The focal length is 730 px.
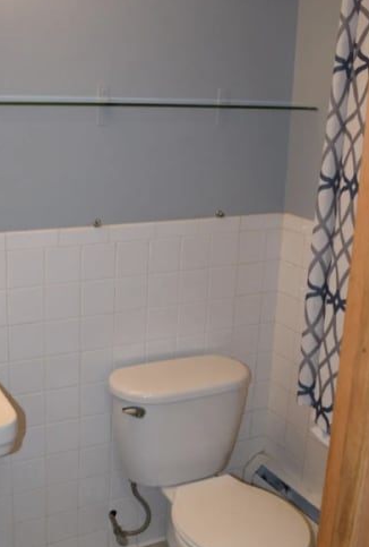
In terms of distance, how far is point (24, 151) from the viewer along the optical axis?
2.08 m

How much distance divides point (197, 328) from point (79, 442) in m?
0.55

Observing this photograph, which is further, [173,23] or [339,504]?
[173,23]

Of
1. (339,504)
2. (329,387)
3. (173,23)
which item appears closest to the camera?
(339,504)

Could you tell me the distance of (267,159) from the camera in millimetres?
2514

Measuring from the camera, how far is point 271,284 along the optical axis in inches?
103

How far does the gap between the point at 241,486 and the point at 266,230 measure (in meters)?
0.86

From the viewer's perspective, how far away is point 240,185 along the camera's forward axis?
2.48m

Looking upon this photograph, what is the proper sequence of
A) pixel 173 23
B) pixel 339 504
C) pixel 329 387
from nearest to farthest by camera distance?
pixel 339 504
pixel 329 387
pixel 173 23

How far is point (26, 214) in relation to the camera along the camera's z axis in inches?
83.9

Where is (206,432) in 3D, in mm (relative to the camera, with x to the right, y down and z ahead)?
(70, 511, 2357)

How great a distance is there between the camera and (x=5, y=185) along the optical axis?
2.08m

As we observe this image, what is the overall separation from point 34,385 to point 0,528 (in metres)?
0.50

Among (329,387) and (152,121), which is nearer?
(329,387)

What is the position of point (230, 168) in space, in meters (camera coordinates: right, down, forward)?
(0.15, -0.35, 2.45)

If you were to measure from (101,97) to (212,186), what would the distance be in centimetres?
49

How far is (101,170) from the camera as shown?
222 centimetres

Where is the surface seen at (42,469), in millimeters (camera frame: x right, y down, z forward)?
(-463, 638, 2350)

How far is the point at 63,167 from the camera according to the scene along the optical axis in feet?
7.07

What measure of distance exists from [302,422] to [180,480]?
1.61ft

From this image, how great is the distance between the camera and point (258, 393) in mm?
2715

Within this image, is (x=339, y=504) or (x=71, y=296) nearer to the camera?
(x=339, y=504)

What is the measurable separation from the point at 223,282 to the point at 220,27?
2.73ft
